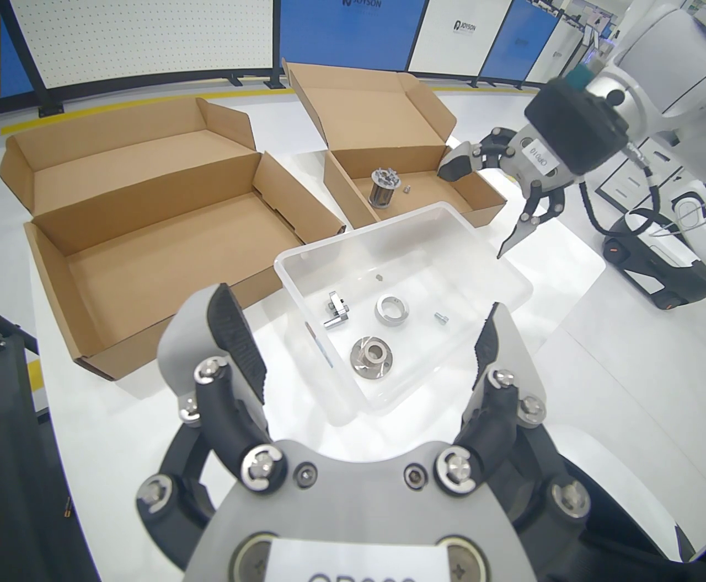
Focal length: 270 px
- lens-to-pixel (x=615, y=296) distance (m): 1.47
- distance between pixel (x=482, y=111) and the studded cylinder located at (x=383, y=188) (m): 3.38
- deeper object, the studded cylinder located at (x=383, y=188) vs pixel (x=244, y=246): studded cylinder located at (x=383, y=188)
